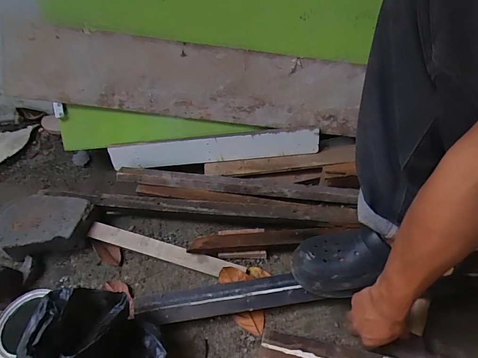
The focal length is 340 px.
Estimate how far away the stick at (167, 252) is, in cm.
69.8
